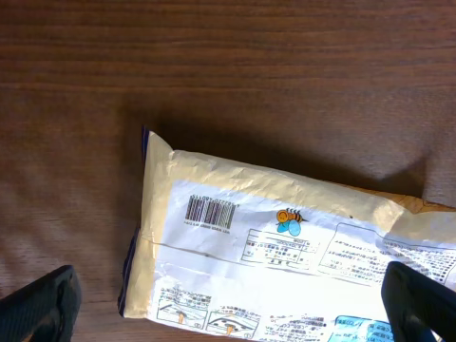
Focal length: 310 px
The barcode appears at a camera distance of 165 millimeters.
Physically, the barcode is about 24 millimeters in length.
